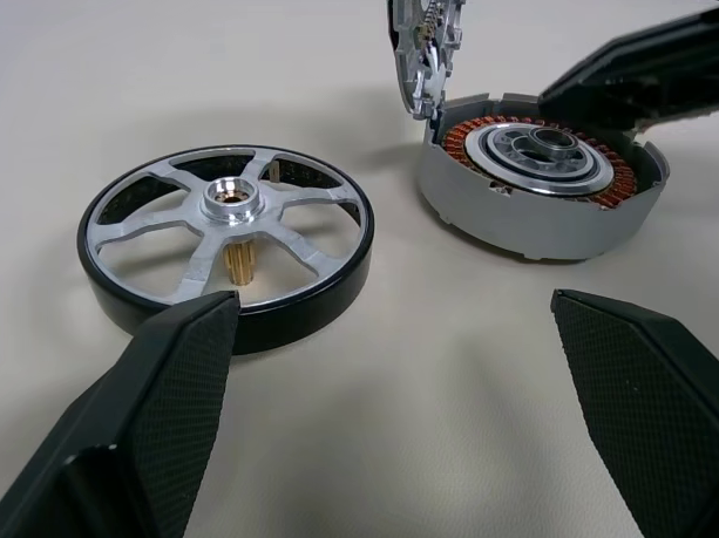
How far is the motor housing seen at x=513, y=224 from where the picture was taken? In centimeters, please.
16.4 cm

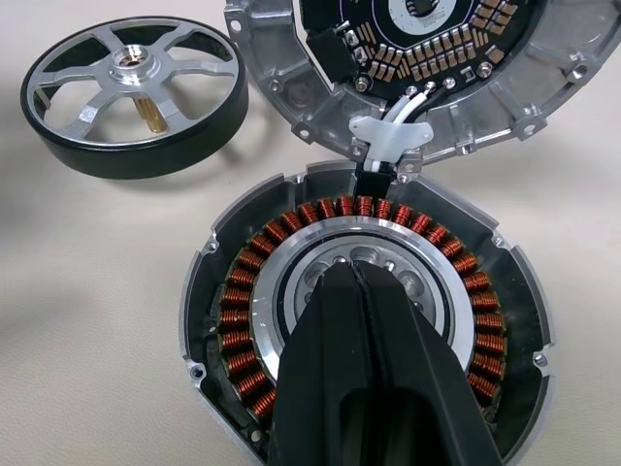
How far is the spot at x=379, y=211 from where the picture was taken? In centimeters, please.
12.2 cm

